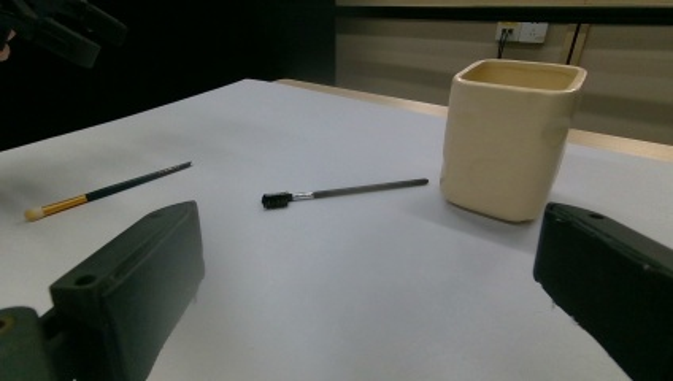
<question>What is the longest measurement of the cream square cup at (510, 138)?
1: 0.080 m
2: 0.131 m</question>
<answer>2</answer>
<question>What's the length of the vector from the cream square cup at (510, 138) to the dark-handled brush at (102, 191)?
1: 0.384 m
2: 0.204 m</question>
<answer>1</answer>
